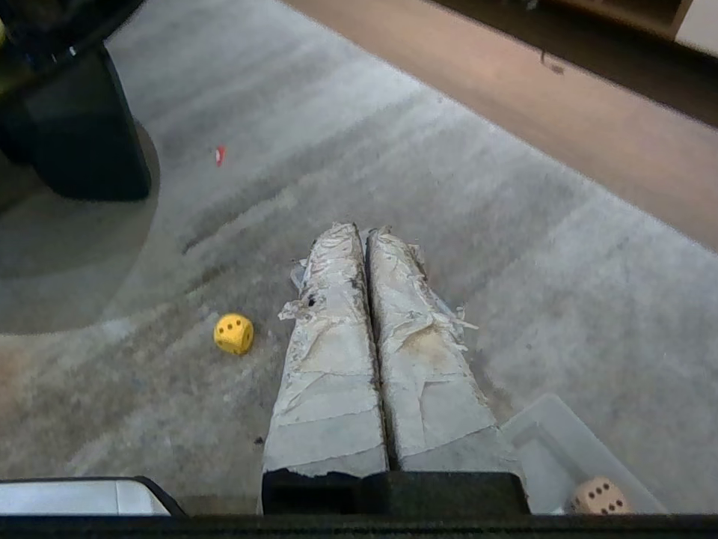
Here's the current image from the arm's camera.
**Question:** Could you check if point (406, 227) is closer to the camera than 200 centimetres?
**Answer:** yes

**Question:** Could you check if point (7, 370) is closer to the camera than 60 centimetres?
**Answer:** no

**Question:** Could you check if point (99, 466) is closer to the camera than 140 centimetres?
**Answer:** yes

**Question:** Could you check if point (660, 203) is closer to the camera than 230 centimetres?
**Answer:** yes

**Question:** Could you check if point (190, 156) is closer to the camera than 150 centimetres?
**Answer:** yes

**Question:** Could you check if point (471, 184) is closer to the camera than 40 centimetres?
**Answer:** no

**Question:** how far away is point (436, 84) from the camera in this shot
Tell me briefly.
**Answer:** Looks like 120.9 centimetres.

